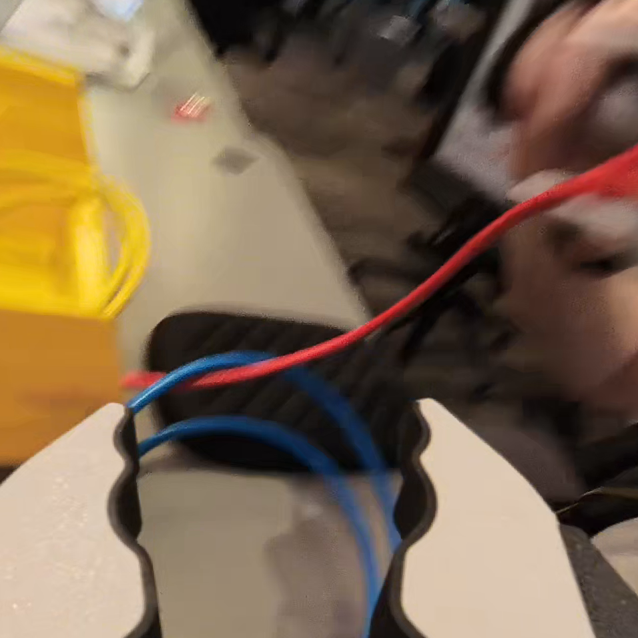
Do you think pixel x=452, y=282 or pixel x=522, y=517 is closer to the camera? -> pixel x=522, y=517
Report the depth value at pixel x=289, y=522. Answer in cm. Just the number. -> 26.9
How much distance separates the camera from pixel x=490, y=614, in cm? Just the number. -> 6.8
I need to know: is pixel x=489, y=630 nearer the camera than pixel x=71, y=202 is? Return a boolean. -> true
What's the distance from my viewpoint to pixel x=227, y=386, in cm? Just the number. -> 30.5
What's the distance between pixel x=522, y=517 and pixel x=227, y=386, in cm? Just the number. -> 23.4
What distance separates pixel x=489, y=630 from pixel x=452, y=282, in cm? Just the number. -> 164.1
Please compute the straight-line distance between pixel x=289, y=522 and pixel x=71, y=202. Answer in cm. Just the number. -> 23.6
